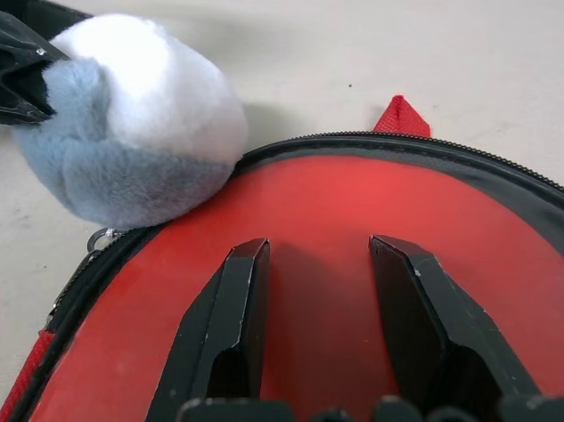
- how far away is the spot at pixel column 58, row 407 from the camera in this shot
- 8.9 centimetres
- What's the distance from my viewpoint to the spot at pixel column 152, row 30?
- 10.1 centimetres
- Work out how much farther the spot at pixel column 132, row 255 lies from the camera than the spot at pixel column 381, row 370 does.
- 2.6 centimetres
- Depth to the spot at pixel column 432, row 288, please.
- 6.8 centimetres
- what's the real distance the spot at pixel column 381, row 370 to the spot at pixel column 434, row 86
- 13.4 centimetres
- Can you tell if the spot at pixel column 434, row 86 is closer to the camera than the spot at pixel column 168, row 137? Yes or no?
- no
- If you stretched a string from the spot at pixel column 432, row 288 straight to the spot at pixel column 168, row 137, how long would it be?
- 7.7 centimetres
